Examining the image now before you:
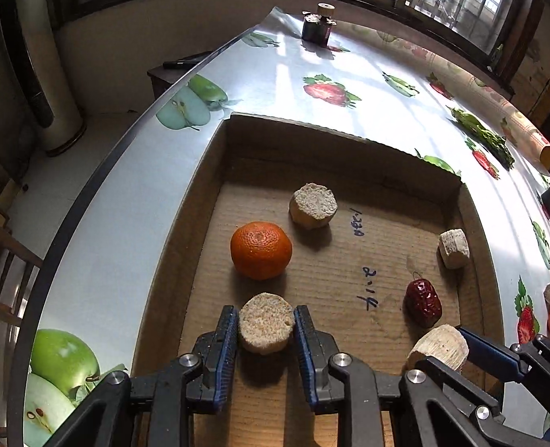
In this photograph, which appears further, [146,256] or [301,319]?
[146,256]

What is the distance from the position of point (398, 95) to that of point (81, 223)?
42.4cm

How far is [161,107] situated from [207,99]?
0.176 ft

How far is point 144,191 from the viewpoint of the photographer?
0.147m

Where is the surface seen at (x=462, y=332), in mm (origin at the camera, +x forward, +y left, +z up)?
(107, -115, -62)

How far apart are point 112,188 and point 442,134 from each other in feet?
1.267

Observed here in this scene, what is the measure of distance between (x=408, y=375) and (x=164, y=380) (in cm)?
8.0

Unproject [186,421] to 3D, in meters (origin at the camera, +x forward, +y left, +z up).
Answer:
(0.047, 0.023, -0.052)

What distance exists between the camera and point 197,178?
0.132 metres

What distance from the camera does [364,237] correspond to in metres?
0.160

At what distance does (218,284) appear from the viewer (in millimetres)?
133

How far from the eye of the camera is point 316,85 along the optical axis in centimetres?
28.1

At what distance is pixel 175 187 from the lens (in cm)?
16.1

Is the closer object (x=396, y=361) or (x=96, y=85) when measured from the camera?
(x=396, y=361)

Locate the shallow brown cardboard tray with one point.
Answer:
[202,201]

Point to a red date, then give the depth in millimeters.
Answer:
(423, 303), 125 millimeters

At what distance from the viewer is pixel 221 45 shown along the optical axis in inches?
39.48

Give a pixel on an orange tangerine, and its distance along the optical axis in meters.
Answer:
(261,250), 0.120 meters

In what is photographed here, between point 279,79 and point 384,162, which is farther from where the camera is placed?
point 279,79

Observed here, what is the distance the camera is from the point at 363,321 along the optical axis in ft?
0.424
